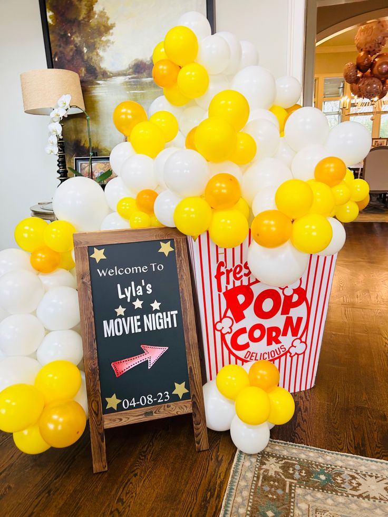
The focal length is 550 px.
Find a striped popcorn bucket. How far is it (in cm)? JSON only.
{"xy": [260, 313], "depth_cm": 274.2}
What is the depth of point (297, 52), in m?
3.97
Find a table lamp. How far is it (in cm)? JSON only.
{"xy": [48, 97], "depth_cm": 392.5}
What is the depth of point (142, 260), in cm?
255.7
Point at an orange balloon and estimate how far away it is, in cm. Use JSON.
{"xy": [271, 228], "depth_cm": 222.5}
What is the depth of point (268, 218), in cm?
223.7
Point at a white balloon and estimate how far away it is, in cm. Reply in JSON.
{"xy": [277, 264], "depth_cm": 232.0}
